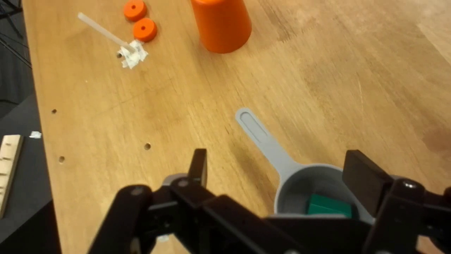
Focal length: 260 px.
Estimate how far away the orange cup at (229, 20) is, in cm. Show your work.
Actual size ≈ 6.9 cm
Edge pixels: (198, 29), (248, 16)
Apparent size = √((248 − 198)² + (29 − 16)²) = 52 px
Distance = focal length × actual size ÷ apparent size = 260 × 6.9 ÷ 52 = 34.5 cm
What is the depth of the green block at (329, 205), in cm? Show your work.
Actual size ≈ 4.0 cm
Edge pixels: (308, 204), (350, 207)
Apparent size = √((350 − 308)² + (207 − 204)²) = 42 px
Distance = focal length × actual size ÷ apparent size = 260 × 4.0 ÷ 42 = 24.8 cm
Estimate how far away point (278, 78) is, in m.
0.34
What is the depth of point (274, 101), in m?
0.33
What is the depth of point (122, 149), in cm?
35.8
